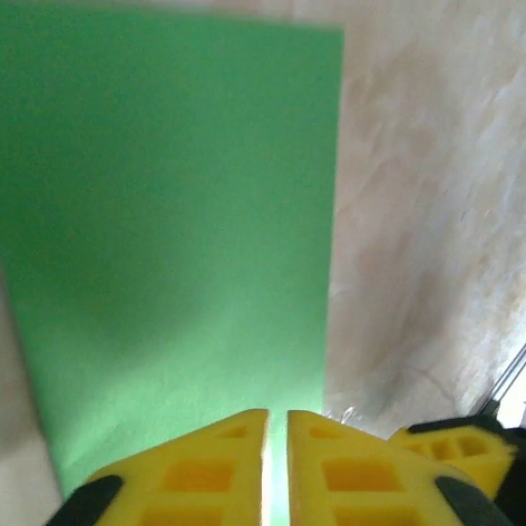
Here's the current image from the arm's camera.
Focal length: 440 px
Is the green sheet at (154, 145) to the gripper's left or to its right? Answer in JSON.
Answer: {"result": "left"}
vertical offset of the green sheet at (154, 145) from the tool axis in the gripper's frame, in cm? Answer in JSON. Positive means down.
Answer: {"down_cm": -5.5}
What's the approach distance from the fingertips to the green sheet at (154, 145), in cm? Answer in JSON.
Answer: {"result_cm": 2.4}
